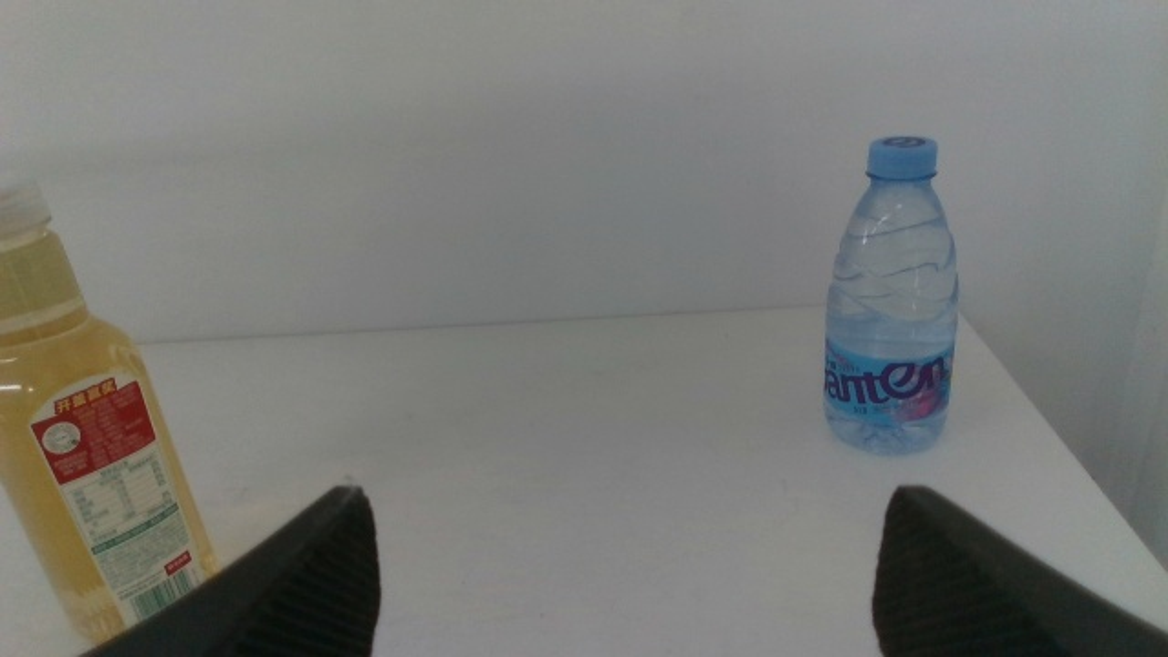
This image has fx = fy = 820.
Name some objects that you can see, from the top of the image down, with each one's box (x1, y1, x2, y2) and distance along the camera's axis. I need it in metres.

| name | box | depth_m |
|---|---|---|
| blue plastic water bottle | [823, 137, 958, 454] | 0.416 |
| yellow liquid bottle | [0, 182, 217, 642] | 0.311 |

